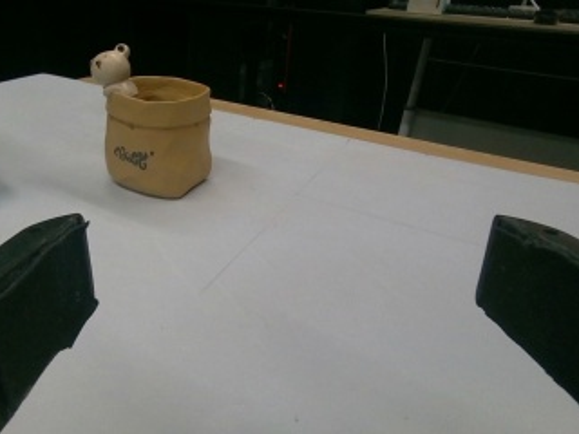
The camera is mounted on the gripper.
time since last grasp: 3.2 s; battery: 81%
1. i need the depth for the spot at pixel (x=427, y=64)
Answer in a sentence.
From the lens, the spot at pixel (x=427, y=64) is about 1582 millimeters away.
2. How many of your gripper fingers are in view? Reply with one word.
Two
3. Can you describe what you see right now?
I see a white-covered table with a tan, sack-shaped pot that has a little pale animal figure on its rim, between my two dark gripper fingers and in front of a dark background.
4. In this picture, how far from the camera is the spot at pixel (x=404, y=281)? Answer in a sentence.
Seen from the camera, the spot at pixel (x=404, y=281) lies at a depth of 238 millimeters.
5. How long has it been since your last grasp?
It has been 3.2 seconds since my last grasp.
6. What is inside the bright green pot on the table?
The pot isn't bright green; it's tan, and I can't see what, if anything, is inside it.
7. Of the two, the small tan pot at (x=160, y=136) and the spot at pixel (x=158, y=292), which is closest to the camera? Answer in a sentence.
Between the small tan pot at (x=160, y=136) and the spot at pixel (x=158, y=292), the one that comes first in depth is the spot at pixel (x=158, y=292).
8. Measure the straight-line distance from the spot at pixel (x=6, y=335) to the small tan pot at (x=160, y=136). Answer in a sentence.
As the crow flies, the spot at pixel (x=6, y=335) to the small tan pot at (x=160, y=136) is 230 millimeters.
